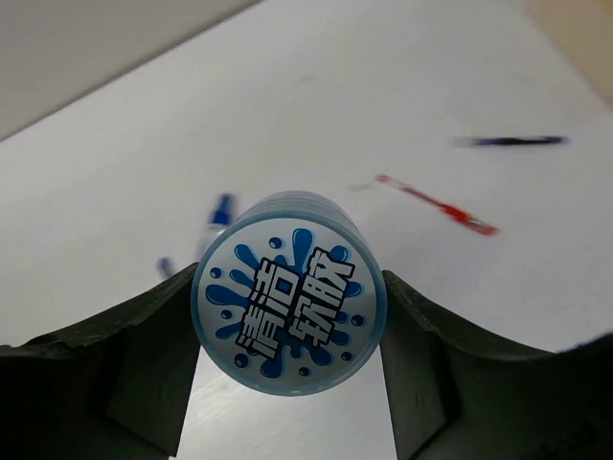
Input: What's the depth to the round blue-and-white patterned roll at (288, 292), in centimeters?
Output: 11.9 centimeters
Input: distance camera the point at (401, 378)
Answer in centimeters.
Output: 10.4 centimeters
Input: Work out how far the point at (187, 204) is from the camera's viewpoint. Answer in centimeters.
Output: 46.0 centimeters
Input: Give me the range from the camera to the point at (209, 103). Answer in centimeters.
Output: 49.2 centimeters
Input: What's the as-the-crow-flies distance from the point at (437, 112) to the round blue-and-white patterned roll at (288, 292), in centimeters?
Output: 43.5 centimeters
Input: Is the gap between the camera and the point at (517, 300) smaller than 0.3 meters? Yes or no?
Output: no
